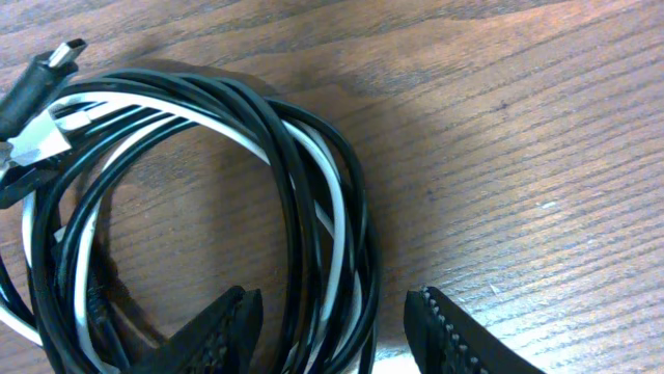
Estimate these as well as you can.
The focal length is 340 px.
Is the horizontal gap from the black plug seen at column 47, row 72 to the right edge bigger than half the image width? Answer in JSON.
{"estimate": "yes"}
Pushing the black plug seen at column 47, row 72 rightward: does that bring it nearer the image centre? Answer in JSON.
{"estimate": "yes"}
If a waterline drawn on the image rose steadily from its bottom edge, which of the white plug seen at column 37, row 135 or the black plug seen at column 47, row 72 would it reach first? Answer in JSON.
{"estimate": "the white plug"}
